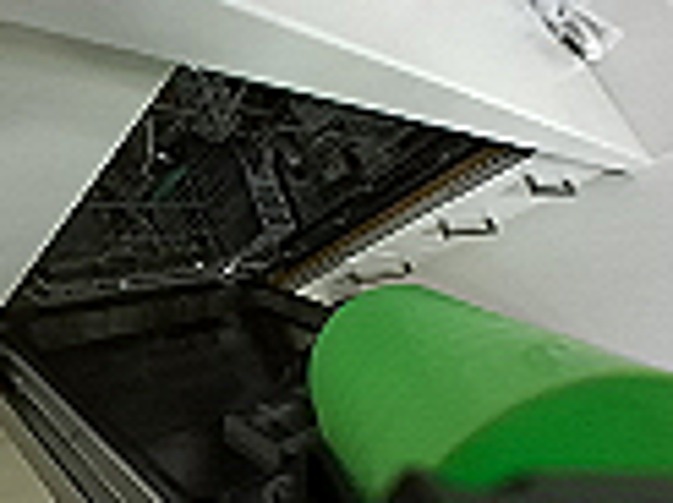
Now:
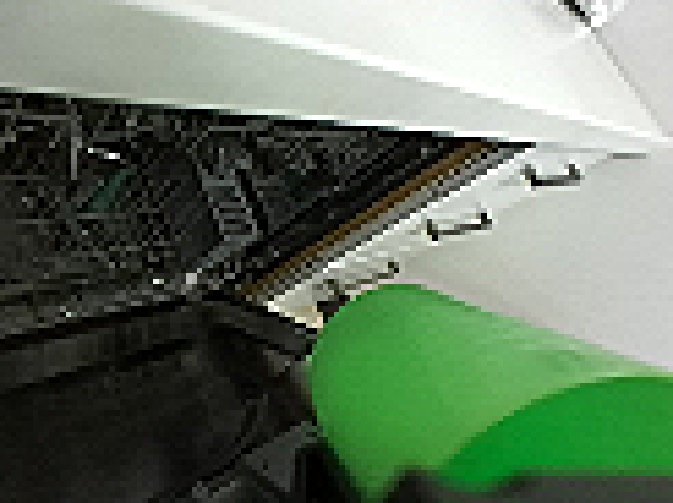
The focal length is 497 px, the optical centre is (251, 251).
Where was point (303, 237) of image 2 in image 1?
[332, 233]
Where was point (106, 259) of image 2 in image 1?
[159, 243]
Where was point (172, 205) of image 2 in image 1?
[218, 200]
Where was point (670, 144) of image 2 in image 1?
[653, 165]
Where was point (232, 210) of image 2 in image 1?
[273, 205]
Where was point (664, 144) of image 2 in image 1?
[648, 165]
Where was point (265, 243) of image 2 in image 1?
[296, 237]
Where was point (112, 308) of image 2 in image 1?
[165, 285]
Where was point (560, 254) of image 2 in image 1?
[557, 260]
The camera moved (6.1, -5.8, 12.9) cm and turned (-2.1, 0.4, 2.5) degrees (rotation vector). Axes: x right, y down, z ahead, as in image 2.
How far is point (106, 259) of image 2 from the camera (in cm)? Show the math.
In image 1: (159, 243)
Lens distortion: small
Corrected for the turn = (159, 243) rotated by (2.1, -0.4, -2.5) degrees = (155, 229)
Shift in x = 155 − 106 = 49 px
Pixels from centre = 155 − 251 = -96 px
Depth = (focal length × move right − pixels from centre × move ahead) / shift = (497 × 6.1 − (-96) × 12.9) / 49 = (3031.7 − (-1238.4)) / 49 = 4270.1 / 49 = 87.1 cm
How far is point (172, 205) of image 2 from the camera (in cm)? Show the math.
In image 1: (218, 200)
Lens distortion: small
Corrected for the turn = (218, 200) rotated by (2.1, -0.4, -2.5) degrees = (212, 183)
Shift in x = 212 − 172 = 40 px
Pixels from centre = 212 − 251 = -39 px
Depth = (focal length × move right − pixels from centre × move ahead) / shift = (497 × 6.1 − (-39) × 12.9) / 40 = (3031.7 − (-503.1)) / 40 = 3534.8 / 40 = 88.4 cm
